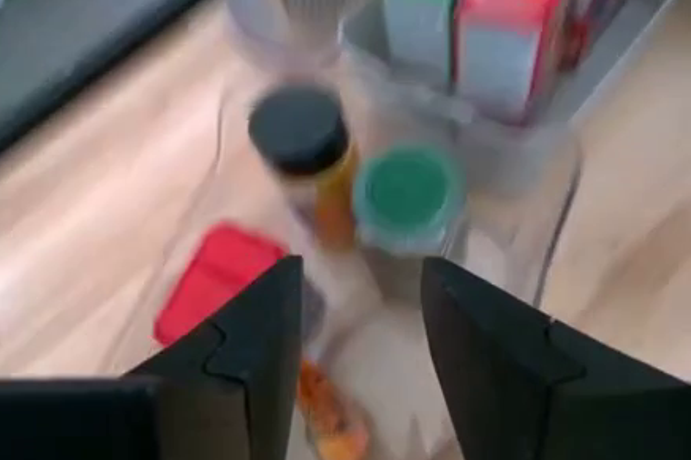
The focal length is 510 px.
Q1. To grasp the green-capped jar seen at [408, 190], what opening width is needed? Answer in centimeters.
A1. 4.6 centimeters

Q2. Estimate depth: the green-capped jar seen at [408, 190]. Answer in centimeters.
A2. 21.3 centimeters

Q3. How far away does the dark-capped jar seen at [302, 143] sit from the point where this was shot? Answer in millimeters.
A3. 230 millimeters

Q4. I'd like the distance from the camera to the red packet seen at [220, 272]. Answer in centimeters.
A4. 24.1 centimeters

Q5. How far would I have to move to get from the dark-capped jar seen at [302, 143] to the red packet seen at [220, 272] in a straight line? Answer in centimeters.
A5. 7.2 centimeters

